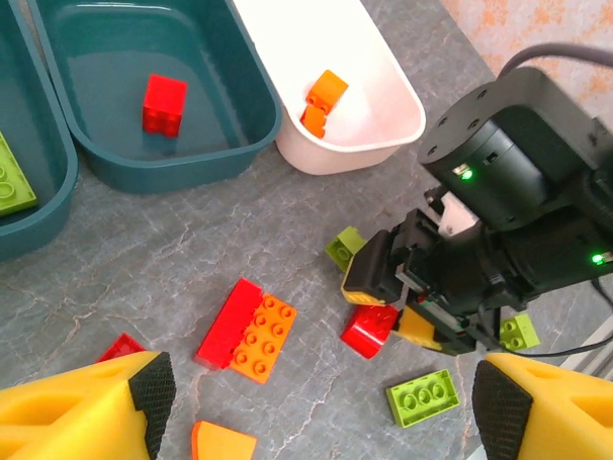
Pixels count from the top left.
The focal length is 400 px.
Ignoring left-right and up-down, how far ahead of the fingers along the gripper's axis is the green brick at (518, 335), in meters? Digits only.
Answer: 0.237
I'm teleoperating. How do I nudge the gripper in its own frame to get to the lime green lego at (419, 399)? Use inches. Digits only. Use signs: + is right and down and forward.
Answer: [+3.2, +8.2, +6.7]
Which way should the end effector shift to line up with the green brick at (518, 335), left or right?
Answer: right
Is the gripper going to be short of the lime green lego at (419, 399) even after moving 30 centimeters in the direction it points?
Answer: No
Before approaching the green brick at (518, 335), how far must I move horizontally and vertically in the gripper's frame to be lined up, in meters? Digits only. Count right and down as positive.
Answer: [+0.192, +0.196]
